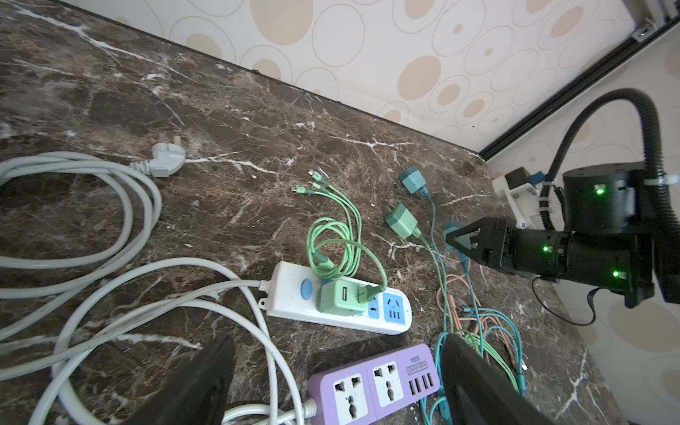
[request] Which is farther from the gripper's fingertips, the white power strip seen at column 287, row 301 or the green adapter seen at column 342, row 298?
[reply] The white power strip.
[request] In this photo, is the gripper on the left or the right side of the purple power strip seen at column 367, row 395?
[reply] Left.
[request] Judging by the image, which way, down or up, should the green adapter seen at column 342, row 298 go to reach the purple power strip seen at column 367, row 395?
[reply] Down.
